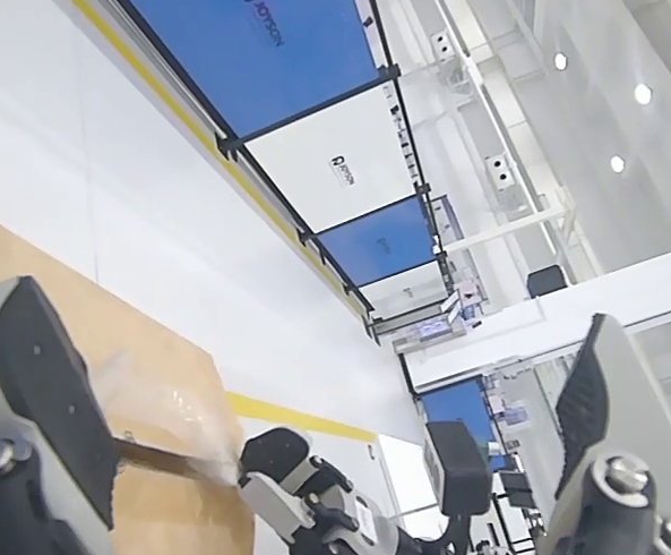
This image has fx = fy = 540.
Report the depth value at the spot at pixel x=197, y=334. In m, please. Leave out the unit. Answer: 2.2
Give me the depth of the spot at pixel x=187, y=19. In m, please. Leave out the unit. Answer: 2.5
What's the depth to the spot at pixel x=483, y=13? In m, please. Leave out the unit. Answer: 10.5
